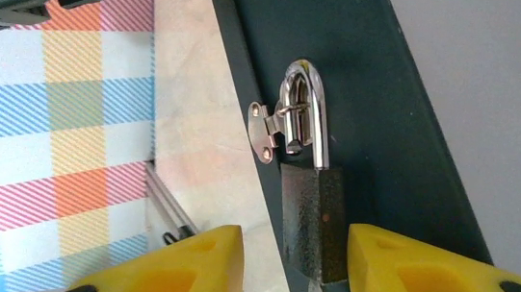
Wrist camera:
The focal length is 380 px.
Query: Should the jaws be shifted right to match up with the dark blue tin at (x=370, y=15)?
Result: Yes
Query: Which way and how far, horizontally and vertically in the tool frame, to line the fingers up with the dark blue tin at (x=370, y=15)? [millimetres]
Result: It's 19 mm right and 50 mm up.
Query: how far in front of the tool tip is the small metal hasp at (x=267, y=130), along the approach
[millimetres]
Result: 45 mm along the approach axis.
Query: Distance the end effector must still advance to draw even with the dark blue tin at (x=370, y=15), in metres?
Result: Roughly 0.029 m ahead of the tips.
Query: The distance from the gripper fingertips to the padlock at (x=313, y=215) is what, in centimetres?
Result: 0.8 cm in a straight line.
